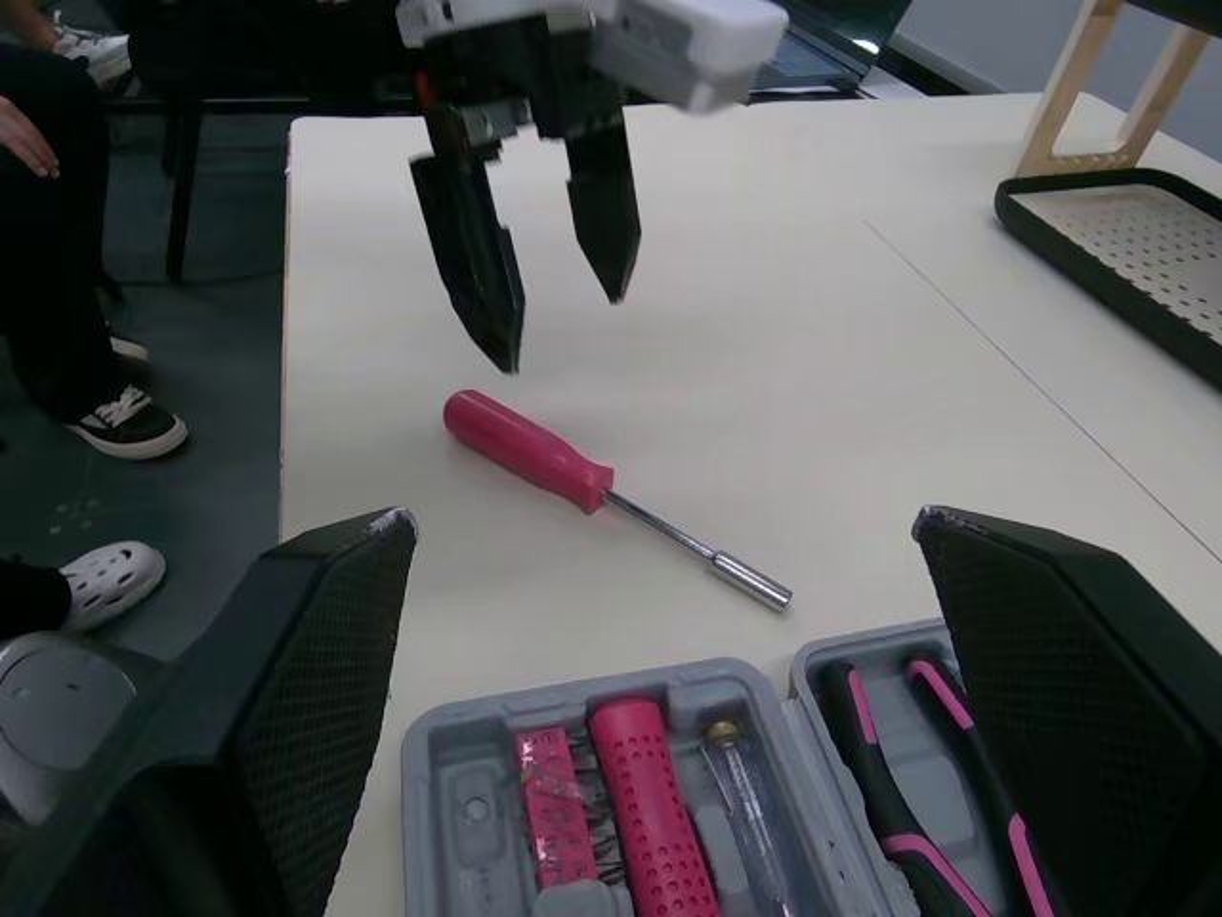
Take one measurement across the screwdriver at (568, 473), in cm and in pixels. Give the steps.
True span: about 17.1 cm
Edges: (447, 404), (788, 600)
Span in the image = sqrt((788 - 447)^2 + (600 - 404)^2) = 393 px
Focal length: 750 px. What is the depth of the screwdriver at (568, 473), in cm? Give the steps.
Depth = focal length * true span / span in the image = 750 * 17.1 / 393 = 32.6 cm
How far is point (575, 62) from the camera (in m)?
0.23
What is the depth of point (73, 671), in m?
0.31
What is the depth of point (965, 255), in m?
0.50
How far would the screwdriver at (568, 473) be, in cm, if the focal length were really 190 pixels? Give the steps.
Depth = focal length * true span / span in the image = 190 * 17.1 / 393 = 8.3 cm
